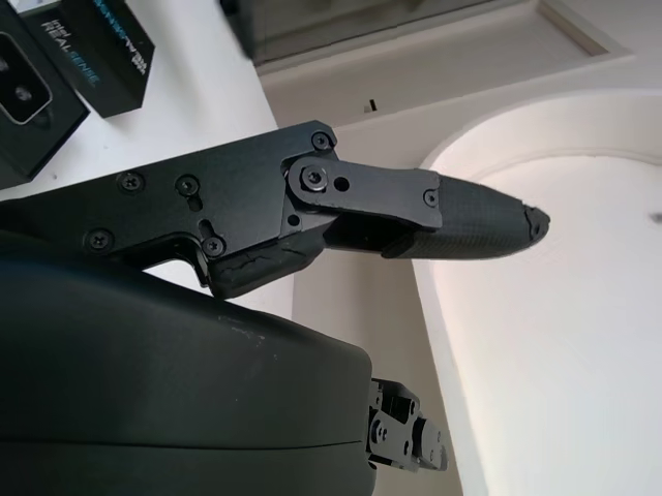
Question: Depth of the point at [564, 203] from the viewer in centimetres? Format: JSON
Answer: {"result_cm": 81.7}

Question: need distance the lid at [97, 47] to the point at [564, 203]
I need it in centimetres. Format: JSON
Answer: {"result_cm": 82.1}

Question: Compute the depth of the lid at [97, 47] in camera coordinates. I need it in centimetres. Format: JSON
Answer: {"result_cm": 29.4}

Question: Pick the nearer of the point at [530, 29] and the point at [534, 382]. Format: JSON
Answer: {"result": "point at [534, 382]"}

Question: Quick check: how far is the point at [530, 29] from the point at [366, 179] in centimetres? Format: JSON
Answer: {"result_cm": 136.1}

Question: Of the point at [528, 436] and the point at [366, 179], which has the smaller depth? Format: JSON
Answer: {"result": "point at [366, 179]"}

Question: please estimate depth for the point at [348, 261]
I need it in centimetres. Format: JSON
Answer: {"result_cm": 91.2}

